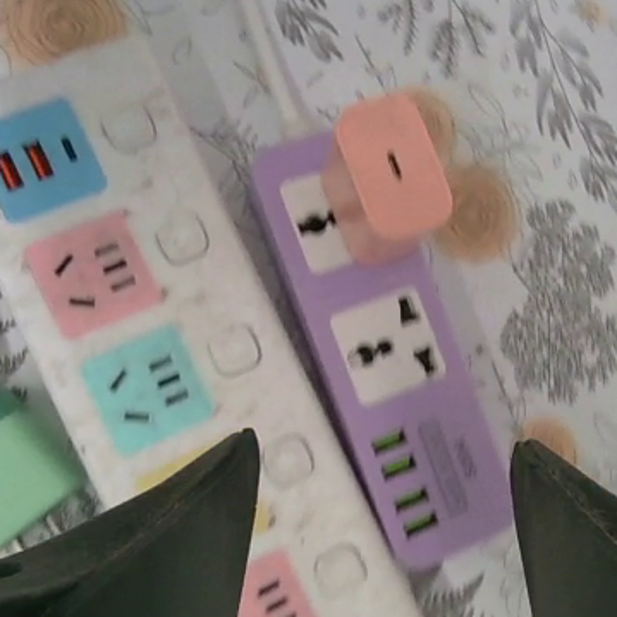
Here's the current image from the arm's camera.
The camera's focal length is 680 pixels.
Query: In this photo, which way should my eyes move to go from the white socket strip located at <183, 349> to the purple socket strip located at <399, 385>, right or left? Format: JSON
Result: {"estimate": "right"}
Query: Splitting the image with a vertical line between the white socket strip located at <183, 349> and the peach-pink plug located at <394, 172>, is the white socket strip located at <183, 349> in the left or right part? Format: JSON
Result: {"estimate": "left"}
